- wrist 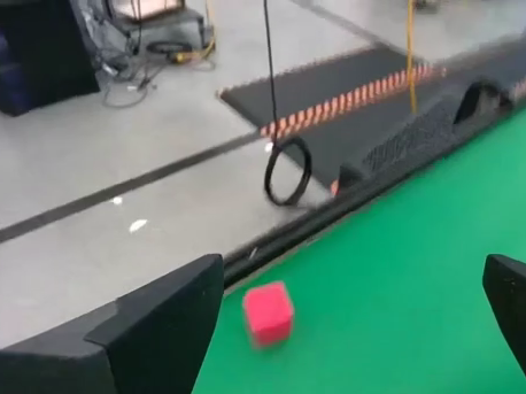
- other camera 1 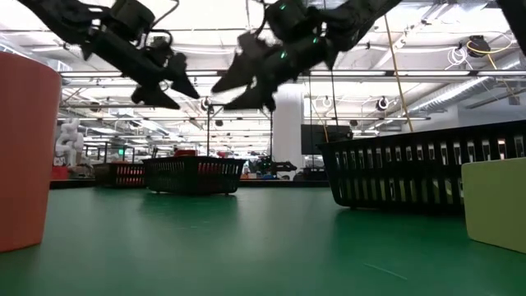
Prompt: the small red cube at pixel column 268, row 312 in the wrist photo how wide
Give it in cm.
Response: Roughly 3.7 centimetres.

